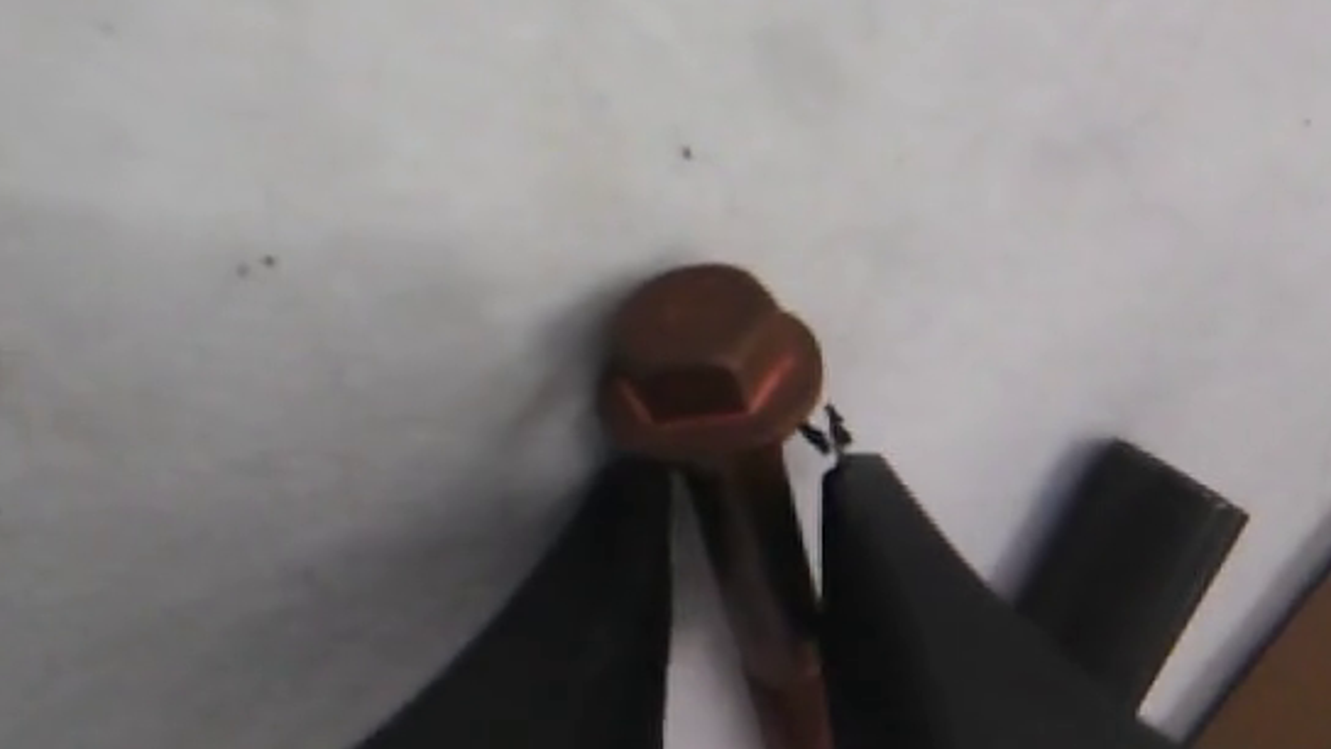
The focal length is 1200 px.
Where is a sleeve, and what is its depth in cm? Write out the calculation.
Location: (1141, 556)
Opposite edges: (1048, 529), (1193, 615)
Size in the image = √((1193 - 1048)² + (615 - 529)²) = 169 px
True size ≈ 2.0 cm
Distance = focal length × true size / size in the image = 1200 × 2.0 / 169 = 14.2 cm
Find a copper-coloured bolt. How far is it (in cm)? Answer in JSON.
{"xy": [720, 373], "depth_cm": 10.0}
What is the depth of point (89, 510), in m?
0.10
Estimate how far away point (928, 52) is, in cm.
12.8
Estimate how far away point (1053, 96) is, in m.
0.14
